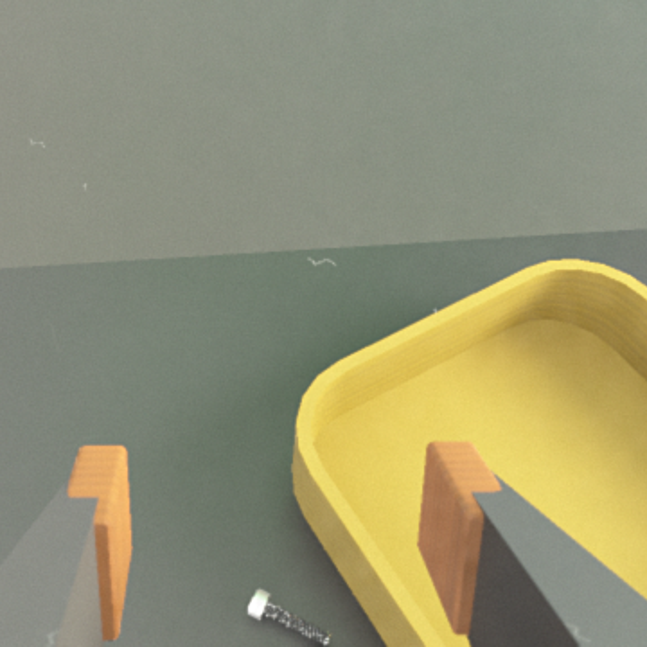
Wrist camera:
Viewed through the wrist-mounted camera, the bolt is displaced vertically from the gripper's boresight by 8.0 centimeters down.
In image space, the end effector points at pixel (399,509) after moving down.
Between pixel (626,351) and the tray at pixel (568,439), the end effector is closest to the tray.
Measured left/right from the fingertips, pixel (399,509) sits 4.7 centimeters right.
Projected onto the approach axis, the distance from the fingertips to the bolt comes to 6.5 centimeters.
